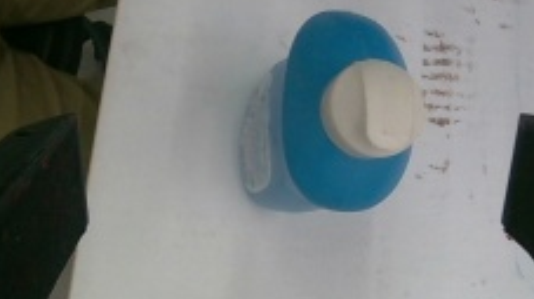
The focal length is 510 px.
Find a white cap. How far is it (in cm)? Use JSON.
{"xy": [372, 111], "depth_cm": 16.1}
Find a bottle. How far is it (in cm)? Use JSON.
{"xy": [335, 121], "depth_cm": 16.9}
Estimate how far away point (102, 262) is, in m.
0.331
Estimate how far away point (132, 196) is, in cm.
34.1
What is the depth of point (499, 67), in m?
0.389
